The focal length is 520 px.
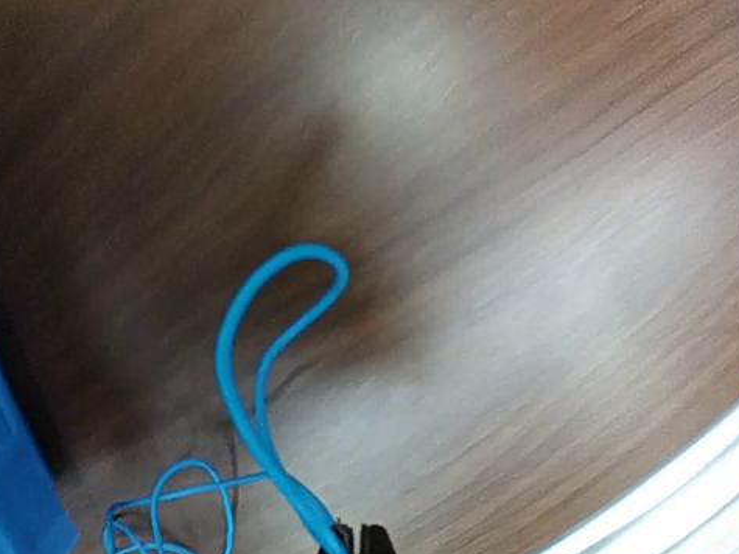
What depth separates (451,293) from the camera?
159mm

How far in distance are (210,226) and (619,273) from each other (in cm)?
13.1

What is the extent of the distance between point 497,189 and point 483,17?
0.053 metres

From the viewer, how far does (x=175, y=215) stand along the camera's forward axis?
153mm

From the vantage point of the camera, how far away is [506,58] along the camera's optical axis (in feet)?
0.481

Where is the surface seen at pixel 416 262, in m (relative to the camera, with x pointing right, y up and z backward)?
(0.014, 0.004, -0.157)

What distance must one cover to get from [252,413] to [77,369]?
0.065 m

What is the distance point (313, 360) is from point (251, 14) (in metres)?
0.109

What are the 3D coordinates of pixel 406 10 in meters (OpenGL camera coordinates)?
(0.012, 0.080, -0.144)

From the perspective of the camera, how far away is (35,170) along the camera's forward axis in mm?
150

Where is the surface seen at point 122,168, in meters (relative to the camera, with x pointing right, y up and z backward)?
(-0.078, 0.034, -0.151)

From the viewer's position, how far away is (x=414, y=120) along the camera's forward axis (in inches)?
5.90

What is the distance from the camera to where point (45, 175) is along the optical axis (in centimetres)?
15.0

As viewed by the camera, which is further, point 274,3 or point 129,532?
point 129,532

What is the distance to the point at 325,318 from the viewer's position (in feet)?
0.523

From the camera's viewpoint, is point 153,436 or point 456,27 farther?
point 153,436

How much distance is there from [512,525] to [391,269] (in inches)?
4.15

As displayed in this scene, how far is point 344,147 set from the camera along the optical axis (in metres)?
0.151

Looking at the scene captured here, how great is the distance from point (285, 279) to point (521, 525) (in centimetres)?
12.4

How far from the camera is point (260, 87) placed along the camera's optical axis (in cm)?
14.7
